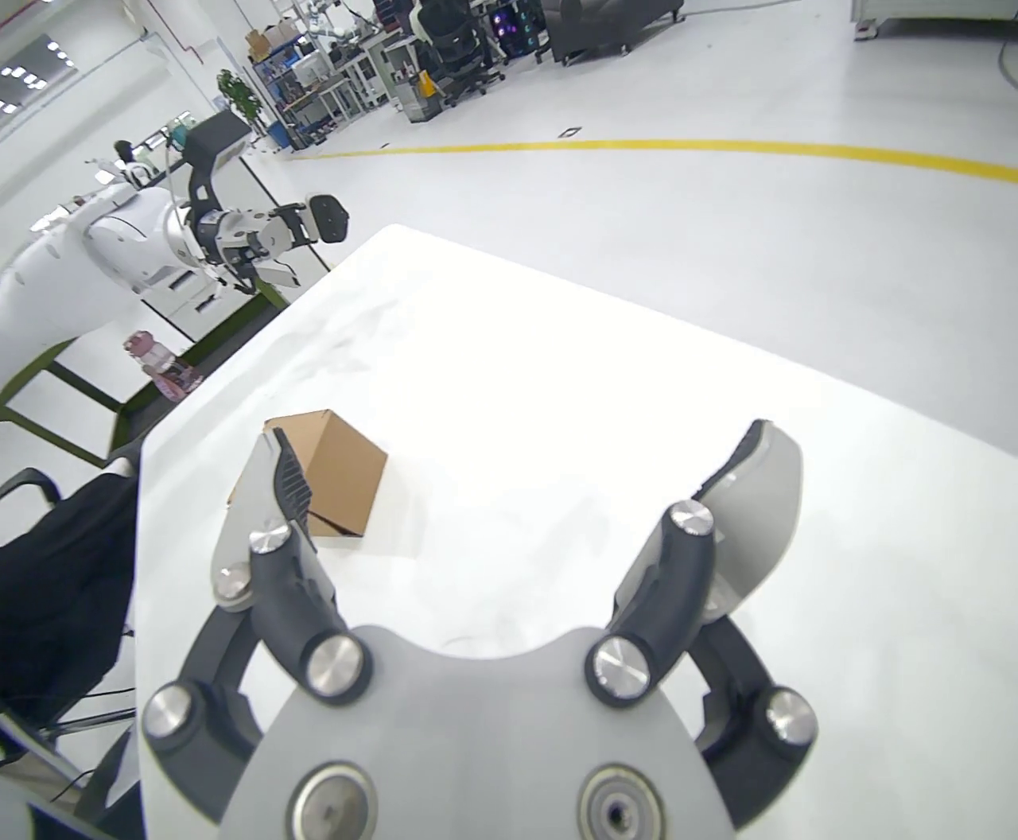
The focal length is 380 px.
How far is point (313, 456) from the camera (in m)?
0.29
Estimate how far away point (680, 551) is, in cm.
7.3
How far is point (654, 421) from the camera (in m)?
0.28
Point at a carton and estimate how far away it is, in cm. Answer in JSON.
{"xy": [342, 469], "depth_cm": 31.4}
